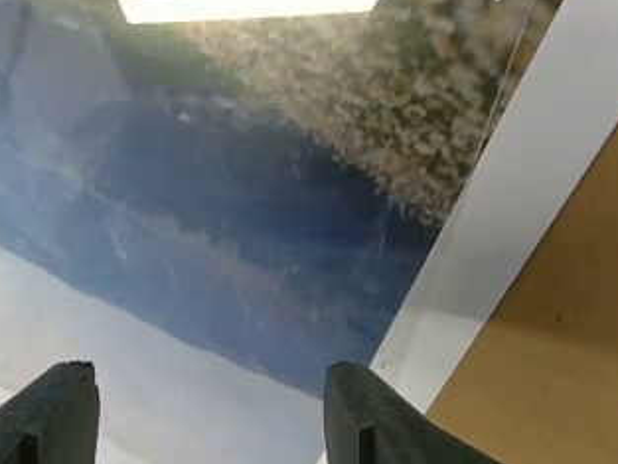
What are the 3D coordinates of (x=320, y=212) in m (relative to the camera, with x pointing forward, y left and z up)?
(0.167, -0.002, 0.004)

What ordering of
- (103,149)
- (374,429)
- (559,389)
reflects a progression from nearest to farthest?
(374,429) → (559,389) → (103,149)

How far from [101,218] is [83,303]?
36 mm

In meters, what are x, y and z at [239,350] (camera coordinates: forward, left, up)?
(0.202, 0.018, -0.031)

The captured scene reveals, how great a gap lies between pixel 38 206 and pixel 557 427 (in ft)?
0.468

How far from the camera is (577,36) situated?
12.7 cm

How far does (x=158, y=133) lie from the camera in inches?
6.92

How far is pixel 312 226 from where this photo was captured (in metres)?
0.170

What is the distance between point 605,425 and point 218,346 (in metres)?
0.096

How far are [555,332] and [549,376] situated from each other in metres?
0.011

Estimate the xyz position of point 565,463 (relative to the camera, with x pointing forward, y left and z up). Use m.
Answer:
(0.172, -0.056, -0.051)

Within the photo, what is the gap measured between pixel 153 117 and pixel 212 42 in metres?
0.026

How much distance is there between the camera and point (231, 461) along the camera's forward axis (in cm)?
23.0

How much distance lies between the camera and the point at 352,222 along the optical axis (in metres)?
0.165

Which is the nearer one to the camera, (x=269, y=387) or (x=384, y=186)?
(x=384, y=186)

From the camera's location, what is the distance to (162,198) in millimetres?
186

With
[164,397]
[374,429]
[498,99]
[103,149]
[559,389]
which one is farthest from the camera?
[164,397]

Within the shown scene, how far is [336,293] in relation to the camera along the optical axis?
17.7 centimetres

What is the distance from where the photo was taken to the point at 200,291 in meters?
0.197

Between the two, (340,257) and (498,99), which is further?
(340,257)

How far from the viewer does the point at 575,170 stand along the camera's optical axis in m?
0.138

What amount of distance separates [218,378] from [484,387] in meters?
0.076

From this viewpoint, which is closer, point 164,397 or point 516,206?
point 516,206
